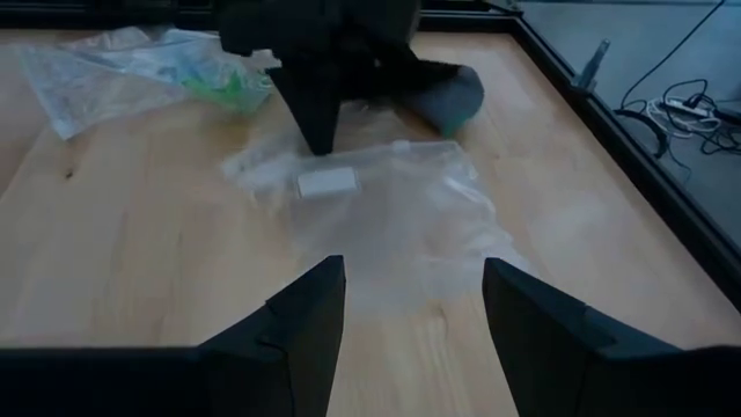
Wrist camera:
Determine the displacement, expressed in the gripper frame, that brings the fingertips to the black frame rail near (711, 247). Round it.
25 cm right / 7 cm down / 16 cm forward
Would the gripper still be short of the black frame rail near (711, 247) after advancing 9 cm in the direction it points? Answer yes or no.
yes
